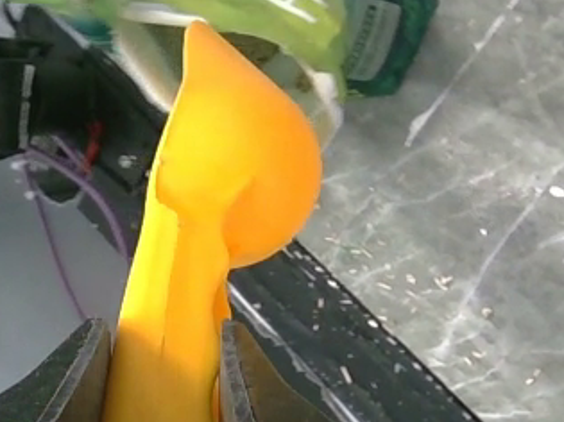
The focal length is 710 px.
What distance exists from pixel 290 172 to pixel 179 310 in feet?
0.231

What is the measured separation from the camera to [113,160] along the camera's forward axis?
57.6 cm

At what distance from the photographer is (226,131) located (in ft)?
0.626

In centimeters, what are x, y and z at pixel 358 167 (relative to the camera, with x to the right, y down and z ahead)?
(4.8, -2.8, 46.7)

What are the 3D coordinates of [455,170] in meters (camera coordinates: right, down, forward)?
(0.101, -0.023, 0.434)

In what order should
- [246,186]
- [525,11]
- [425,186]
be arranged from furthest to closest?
1. [425,186]
2. [525,11]
3. [246,186]

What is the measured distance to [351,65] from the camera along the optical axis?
40.0 centimetres

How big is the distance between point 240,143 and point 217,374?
78mm

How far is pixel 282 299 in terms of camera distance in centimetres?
50.8

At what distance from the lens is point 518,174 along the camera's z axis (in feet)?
1.363

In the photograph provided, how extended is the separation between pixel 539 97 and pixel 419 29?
0.076m

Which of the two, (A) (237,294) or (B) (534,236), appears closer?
(B) (534,236)

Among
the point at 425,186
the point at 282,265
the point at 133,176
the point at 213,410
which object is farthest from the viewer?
the point at 133,176

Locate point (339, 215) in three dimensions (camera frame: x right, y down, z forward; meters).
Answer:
(0.037, 0.003, 0.478)

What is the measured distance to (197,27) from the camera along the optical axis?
22.0cm

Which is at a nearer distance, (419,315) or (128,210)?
(419,315)

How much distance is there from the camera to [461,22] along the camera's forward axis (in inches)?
16.65

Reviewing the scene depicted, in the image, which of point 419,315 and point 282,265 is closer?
point 419,315

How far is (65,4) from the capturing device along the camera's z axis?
9.35 inches

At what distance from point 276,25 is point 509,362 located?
0.249 meters

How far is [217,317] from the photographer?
14.3cm

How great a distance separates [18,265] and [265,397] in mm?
631

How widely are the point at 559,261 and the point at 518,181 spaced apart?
0.050 m
